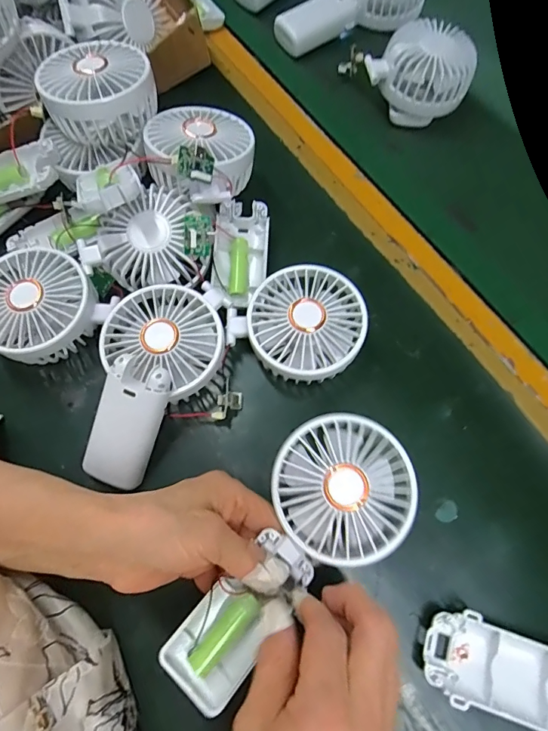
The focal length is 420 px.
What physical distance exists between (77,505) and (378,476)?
0.572 feet

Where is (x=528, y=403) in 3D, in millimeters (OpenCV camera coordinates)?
(197, 29, 327)

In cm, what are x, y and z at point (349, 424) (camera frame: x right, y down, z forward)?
(4.7, 3.7, 26.7)

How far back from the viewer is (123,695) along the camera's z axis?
0.804 ft

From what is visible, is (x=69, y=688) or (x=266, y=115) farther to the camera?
(x=266, y=115)

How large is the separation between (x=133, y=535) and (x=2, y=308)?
0.20 m

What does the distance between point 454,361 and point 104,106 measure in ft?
1.09

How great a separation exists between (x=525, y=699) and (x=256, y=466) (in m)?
0.22

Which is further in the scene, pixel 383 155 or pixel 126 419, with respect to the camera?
pixel 383 155

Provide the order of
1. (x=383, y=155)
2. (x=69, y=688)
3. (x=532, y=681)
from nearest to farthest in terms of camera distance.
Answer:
(x=69, y=688) < (x=532, y=681) < (x=383, y=155)

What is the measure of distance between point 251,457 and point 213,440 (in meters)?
0.03

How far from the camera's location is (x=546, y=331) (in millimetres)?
399

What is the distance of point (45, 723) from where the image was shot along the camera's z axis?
7.92 inches

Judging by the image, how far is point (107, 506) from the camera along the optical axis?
23.2cm

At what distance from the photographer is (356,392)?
1.087 feet

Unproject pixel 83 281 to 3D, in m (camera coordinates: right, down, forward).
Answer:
(-0.145, -0.064, 0.322)

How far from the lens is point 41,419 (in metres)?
0.33

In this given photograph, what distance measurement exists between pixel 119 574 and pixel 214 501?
63 millimetres

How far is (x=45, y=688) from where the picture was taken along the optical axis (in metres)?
0.21

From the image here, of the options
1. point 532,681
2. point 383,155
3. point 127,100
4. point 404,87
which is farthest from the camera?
point 383,155

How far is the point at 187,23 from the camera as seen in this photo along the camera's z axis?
1.308ft

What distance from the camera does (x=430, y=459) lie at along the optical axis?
31.5cm

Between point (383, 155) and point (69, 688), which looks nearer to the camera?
point (69, 688)
